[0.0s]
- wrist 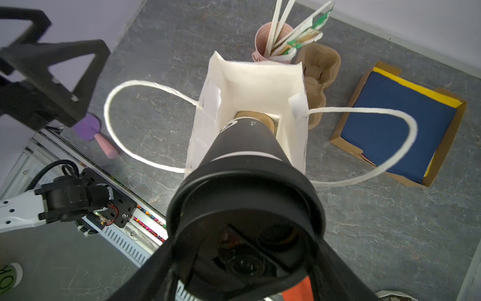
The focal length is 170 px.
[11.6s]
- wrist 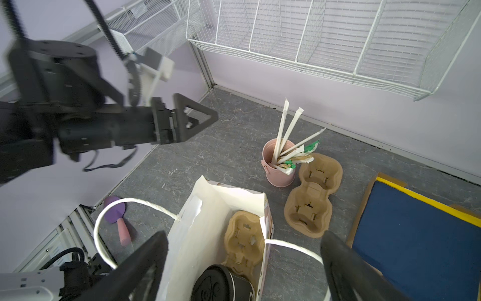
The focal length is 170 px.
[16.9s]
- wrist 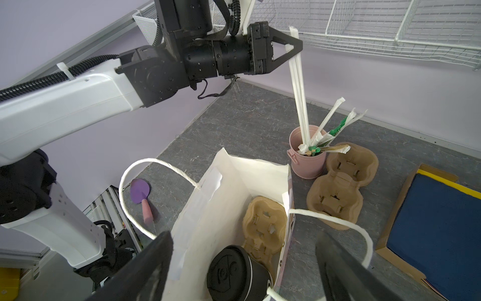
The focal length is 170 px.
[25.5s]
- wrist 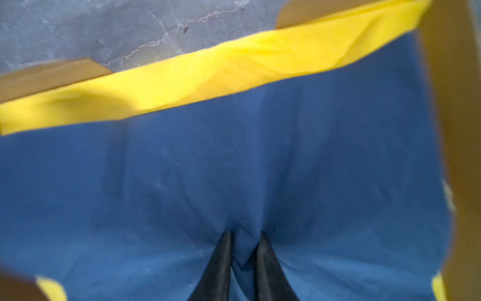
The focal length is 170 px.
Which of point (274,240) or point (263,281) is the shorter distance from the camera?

point (263,281)

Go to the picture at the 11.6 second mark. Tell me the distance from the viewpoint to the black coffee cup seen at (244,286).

0.344m

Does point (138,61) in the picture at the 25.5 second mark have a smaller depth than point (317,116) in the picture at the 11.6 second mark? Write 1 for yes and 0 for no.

1

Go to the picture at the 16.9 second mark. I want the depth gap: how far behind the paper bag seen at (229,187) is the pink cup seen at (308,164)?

0.106m

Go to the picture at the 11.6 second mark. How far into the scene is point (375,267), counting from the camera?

0.338m

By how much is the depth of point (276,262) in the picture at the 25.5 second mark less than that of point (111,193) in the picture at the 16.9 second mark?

0.602m

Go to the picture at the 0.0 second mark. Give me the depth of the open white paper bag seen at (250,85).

0.248m

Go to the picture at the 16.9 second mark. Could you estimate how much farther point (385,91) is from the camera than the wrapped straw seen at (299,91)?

0.137m

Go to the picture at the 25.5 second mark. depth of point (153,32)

0.113m

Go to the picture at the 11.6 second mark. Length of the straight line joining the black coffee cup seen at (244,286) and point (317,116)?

0.544m

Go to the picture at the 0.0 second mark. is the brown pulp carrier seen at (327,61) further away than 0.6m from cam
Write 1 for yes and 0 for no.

0

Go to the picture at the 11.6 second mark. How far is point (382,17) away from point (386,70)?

0.114m

